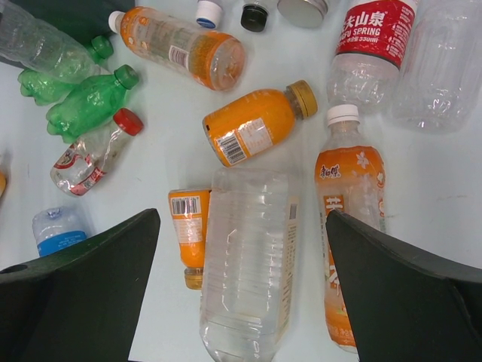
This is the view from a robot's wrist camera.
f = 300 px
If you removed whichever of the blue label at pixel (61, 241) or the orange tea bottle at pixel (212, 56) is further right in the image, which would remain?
the blue label
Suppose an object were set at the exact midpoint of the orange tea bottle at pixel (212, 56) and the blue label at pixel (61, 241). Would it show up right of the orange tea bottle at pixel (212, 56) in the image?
no
